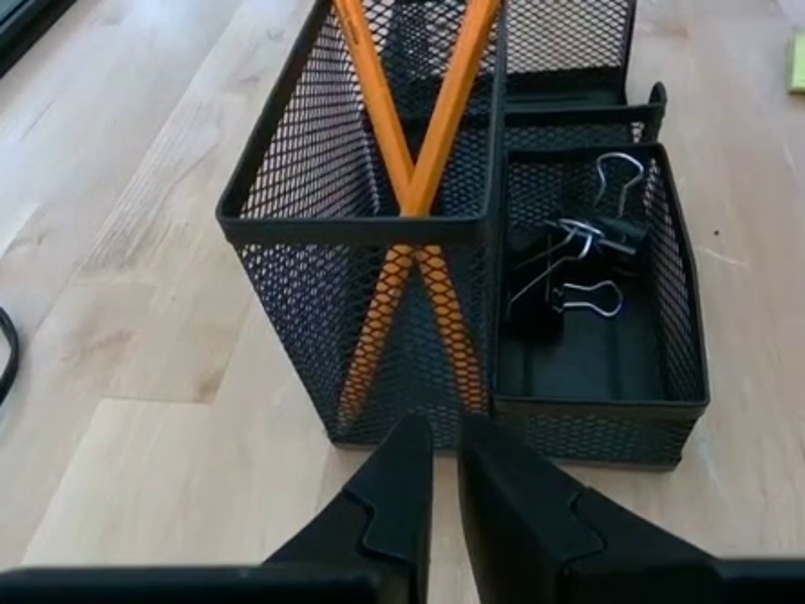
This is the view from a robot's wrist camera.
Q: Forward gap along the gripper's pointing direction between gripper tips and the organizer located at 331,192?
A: 7.1 cm
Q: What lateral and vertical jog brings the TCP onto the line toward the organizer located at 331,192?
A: left by 2.5 cm, up by 3.6 cm
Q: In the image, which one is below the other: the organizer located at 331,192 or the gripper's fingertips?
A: the gripper's fingertips
